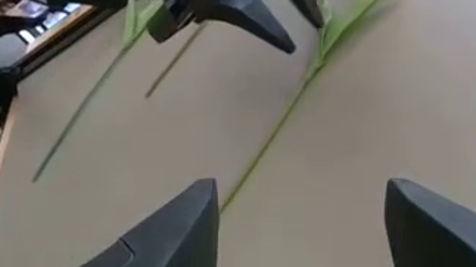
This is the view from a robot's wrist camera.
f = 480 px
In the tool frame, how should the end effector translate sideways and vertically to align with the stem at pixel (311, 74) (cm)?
Right by 2.4 centimeters and down by 4.7 centimeters.
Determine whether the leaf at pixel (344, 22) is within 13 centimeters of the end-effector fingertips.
No.
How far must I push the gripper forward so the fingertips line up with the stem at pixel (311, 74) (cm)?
27.4 centimeters.
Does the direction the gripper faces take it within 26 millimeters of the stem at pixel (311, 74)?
No.
